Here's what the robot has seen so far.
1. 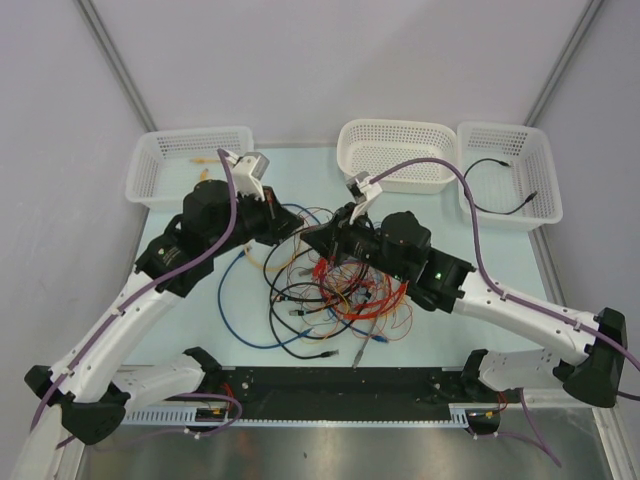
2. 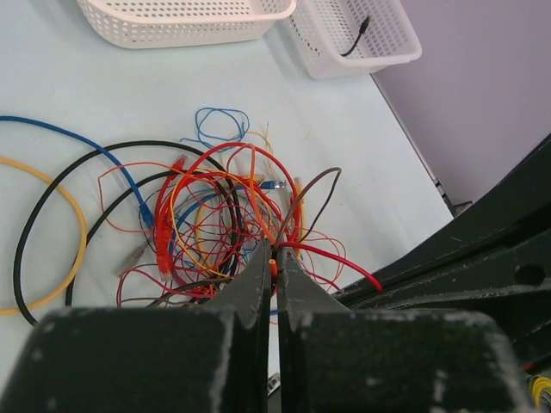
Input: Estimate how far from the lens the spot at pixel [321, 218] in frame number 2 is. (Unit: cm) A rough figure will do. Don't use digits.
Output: fifty-seven centimetres
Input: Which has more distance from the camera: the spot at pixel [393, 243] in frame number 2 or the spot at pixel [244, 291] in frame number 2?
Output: the spot at pixel [393, 243] in frame number 2
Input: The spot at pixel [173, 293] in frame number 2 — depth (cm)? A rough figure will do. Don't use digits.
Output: forty-two centimetres
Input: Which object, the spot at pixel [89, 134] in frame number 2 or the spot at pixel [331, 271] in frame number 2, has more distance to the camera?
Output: the spot at pixel [331, 271] in frame number 2
